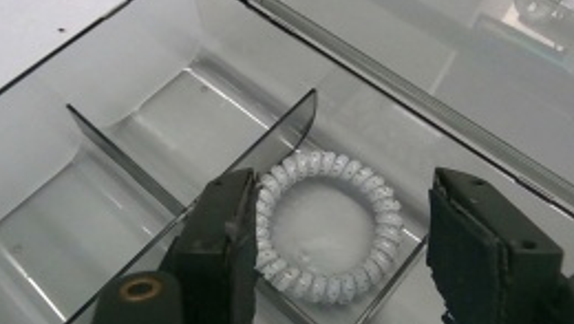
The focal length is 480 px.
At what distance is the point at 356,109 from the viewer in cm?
17.5

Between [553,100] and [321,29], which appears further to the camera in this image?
[553,100]

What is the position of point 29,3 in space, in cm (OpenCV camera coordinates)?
(-11.8, -7.3, 22.6)

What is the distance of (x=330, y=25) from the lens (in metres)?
0.21

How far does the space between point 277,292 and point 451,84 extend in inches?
4.27

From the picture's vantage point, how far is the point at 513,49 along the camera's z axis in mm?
199

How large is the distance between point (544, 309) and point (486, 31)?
0.16m

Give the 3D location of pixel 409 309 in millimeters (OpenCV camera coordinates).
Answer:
(38, 46, 147)

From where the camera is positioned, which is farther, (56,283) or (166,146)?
(166,146)

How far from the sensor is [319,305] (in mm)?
146

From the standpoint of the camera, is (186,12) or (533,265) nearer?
(533,265)

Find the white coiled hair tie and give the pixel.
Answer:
[330,236]

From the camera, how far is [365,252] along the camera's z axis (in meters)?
0.16

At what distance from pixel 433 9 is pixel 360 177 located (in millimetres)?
96

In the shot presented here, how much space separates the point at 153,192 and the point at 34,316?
0.178 ft

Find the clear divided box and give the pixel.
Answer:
(3,208)

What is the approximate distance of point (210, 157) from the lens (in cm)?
17.8

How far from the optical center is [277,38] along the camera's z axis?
0.16m

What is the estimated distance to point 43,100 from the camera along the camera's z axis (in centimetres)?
15.6
